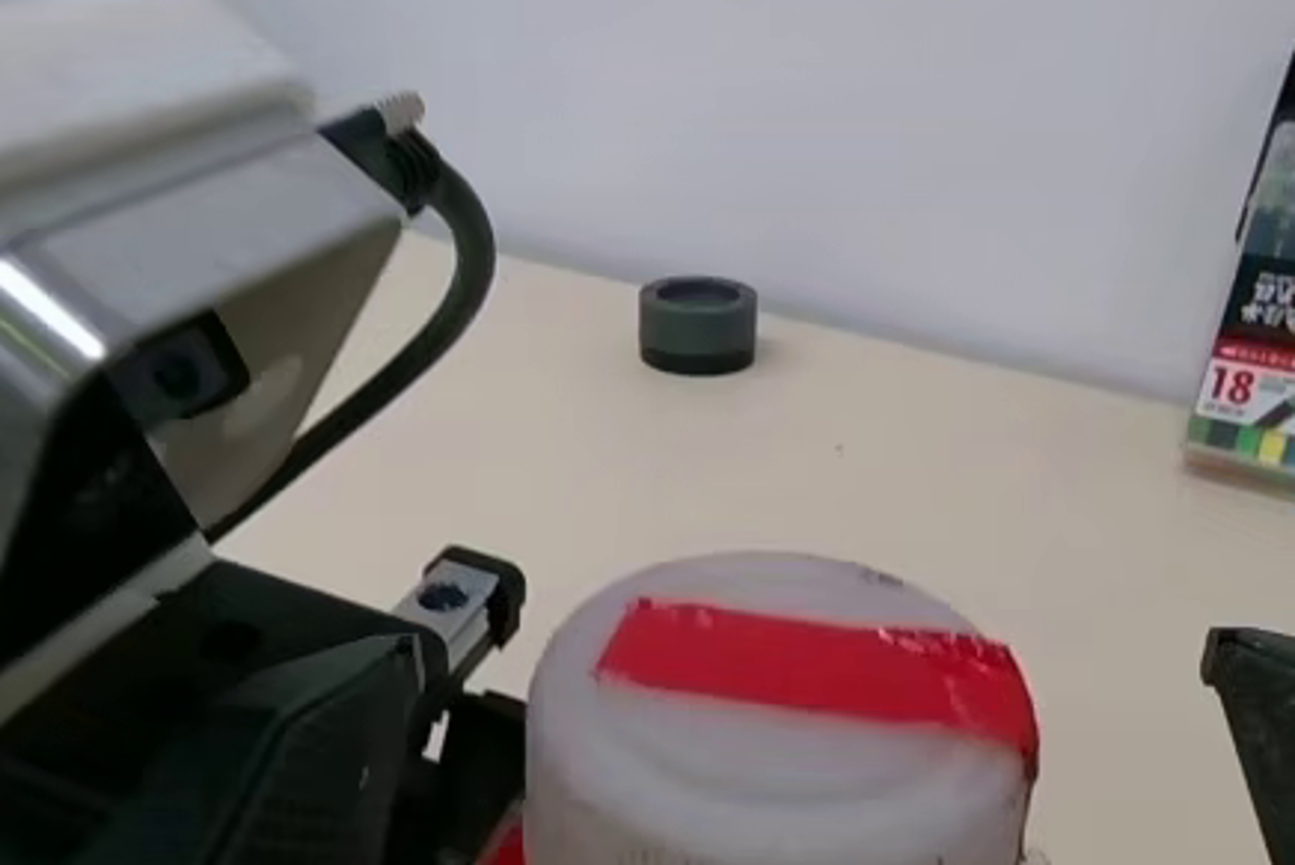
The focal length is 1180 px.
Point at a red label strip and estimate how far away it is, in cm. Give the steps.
Location: (690, 649)
Edges: (618, 625), (1032, 705)
Span in the image = sqrt((1032 - 618)**2 + (705 - 625)**2) = 422 px
True span ~ 3.3 cm
Depth = focal length * true span / span in the image = 1180 * 3.3 / 422 = 9.2 cm
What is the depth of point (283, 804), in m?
0.07
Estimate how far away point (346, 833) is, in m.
0.08
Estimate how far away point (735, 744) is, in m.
0.08
